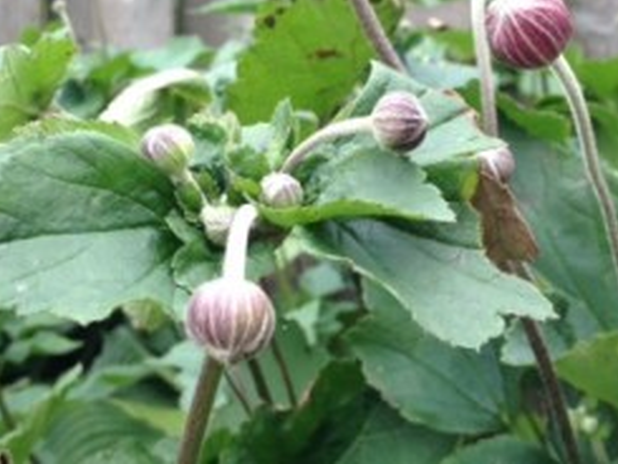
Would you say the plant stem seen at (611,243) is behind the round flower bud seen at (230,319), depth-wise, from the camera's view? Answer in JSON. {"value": true}
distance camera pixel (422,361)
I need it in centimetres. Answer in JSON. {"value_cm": 42.0}
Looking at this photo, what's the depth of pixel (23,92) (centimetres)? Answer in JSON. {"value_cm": 37.1}
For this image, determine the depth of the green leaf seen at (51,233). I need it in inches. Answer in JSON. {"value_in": 12.0}
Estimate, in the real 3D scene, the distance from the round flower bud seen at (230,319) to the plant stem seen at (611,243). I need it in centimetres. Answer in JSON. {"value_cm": 9.5}
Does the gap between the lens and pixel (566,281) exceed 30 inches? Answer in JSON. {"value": false}
